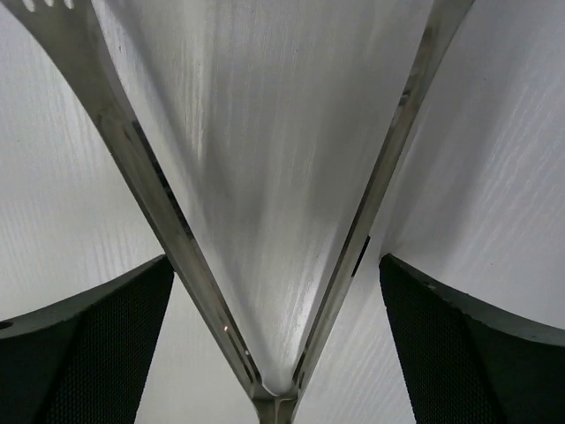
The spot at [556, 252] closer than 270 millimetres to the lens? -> yes
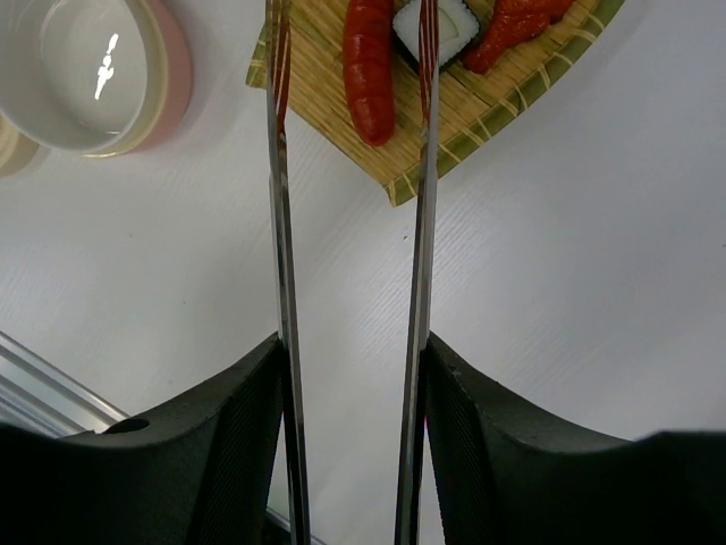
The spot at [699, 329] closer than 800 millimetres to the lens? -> yes
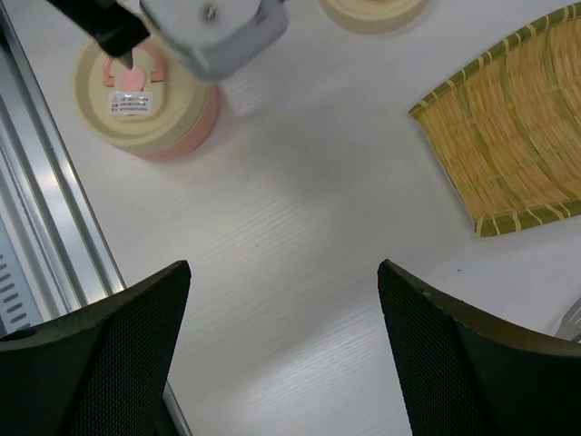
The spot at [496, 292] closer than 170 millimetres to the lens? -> no
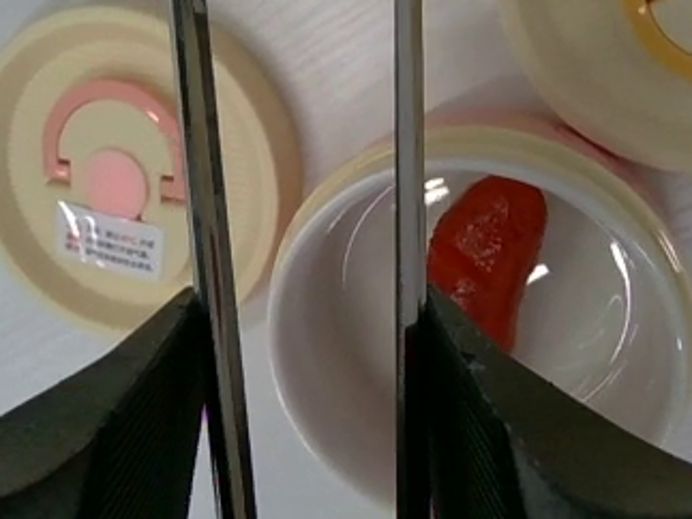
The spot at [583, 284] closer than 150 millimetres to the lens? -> no
